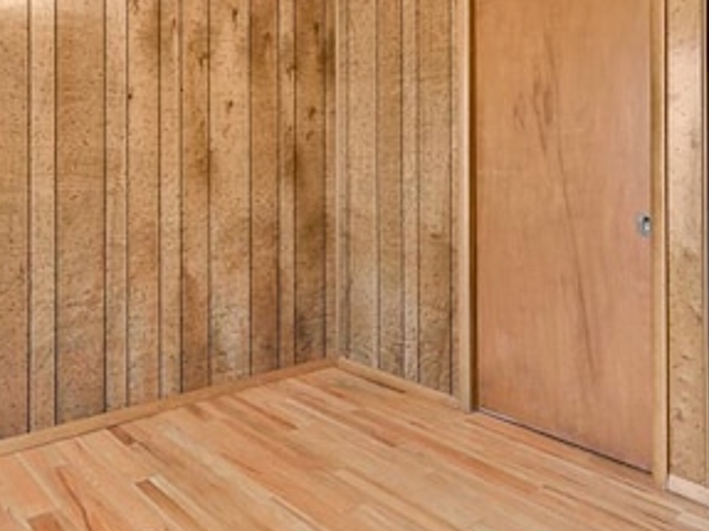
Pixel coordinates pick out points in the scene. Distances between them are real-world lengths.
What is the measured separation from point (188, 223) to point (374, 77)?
3.98 ft

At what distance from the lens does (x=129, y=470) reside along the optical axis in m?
2.64

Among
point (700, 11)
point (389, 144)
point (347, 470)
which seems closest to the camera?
point (700, 11)

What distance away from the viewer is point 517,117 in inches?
114

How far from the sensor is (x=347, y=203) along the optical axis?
12.2 ft

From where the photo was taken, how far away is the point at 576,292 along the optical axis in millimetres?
2818

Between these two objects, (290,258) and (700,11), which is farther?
(290,258)

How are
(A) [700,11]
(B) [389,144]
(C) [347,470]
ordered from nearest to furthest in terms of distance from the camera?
1. (A) [700,11]
2. (C) [347,470]
3. (B) [389,144]

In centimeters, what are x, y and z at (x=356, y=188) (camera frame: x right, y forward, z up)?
(1, 366, 43)

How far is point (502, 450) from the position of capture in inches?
113

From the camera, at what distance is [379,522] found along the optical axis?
2.32 metres

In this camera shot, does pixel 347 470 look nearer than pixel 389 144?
Yes

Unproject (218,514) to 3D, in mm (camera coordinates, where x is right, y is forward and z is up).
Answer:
(-448, 2355, -788)

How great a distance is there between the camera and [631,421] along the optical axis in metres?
2.70

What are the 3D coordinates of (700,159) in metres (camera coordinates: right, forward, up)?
(1.16, 2.32, 0.37)

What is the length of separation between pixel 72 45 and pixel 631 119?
2227 mm

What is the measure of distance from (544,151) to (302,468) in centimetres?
157

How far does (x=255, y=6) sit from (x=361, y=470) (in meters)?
2.19

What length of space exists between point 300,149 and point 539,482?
193 centimetres

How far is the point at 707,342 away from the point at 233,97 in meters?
2.24

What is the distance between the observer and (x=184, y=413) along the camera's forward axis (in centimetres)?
317

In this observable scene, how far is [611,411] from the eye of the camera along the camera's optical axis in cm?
276
